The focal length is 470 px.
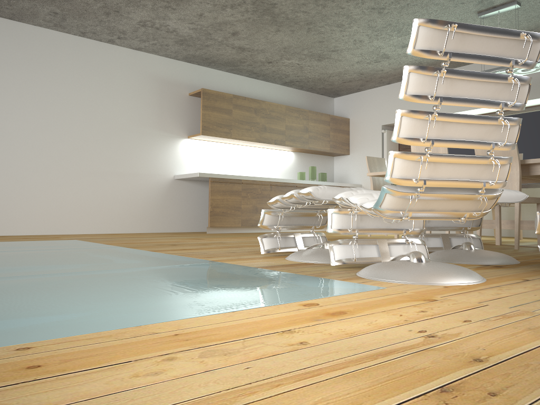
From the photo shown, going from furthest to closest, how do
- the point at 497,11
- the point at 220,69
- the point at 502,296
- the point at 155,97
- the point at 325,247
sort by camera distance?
the point at 220,69, the point at 155,97, the point at 497,11, the point at 325,247, the point at 502,296

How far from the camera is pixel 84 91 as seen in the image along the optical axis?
5.82 m

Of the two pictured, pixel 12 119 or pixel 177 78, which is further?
pixel 177 78

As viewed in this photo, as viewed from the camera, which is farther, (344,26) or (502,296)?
(344,26)

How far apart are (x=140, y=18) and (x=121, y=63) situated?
3.43 ft

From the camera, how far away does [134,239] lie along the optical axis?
4.78 m

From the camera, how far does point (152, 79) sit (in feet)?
21.1

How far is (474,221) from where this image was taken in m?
3.22

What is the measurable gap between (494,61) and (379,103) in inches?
250

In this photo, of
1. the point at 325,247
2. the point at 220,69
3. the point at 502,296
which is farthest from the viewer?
the point at 220,69

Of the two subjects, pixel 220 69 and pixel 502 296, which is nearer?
pixel 502 296

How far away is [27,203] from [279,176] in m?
3.86

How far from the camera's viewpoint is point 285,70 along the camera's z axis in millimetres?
7093

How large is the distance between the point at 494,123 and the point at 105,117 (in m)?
5.16

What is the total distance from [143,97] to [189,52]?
872mm

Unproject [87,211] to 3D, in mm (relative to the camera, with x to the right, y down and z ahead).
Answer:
(-2265, 282, 5794)

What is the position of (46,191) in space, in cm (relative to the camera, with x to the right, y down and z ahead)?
(-263, 3, 550)

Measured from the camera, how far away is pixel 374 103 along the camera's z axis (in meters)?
8.03

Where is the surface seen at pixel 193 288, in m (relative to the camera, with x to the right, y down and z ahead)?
(-0.28, 0.36, 1.68)

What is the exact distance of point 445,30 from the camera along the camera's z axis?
5.43 feet

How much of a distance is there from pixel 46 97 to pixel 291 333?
541cm

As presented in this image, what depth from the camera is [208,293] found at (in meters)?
1.58

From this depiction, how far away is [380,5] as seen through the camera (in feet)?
16.0
